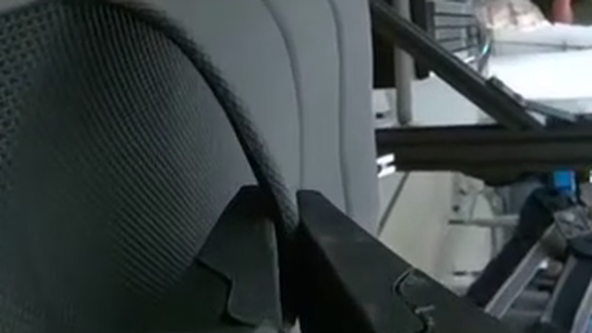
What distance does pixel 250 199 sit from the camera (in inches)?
4.00

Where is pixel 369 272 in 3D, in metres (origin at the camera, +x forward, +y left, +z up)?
(0.077, -0.009, -0.013)

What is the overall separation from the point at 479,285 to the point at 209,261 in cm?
71.7

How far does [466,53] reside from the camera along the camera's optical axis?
1.101 metres

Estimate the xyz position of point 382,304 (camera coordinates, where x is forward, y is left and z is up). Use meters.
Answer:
(0.069, -0.009, -0.015)

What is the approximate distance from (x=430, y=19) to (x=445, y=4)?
114 mm

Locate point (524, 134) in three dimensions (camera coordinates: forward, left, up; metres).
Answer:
(0.554, -0.199, 0.030)

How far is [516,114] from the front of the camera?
55.2 cm

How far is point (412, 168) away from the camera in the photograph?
2.003 feet

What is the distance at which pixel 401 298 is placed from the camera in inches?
2.79

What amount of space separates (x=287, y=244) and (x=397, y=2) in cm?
77.9

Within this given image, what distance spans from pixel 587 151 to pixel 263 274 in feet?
1.728

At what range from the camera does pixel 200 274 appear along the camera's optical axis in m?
0.074

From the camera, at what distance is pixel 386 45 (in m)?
0.839

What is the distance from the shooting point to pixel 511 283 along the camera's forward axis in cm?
74.5

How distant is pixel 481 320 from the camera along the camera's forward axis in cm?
6.7
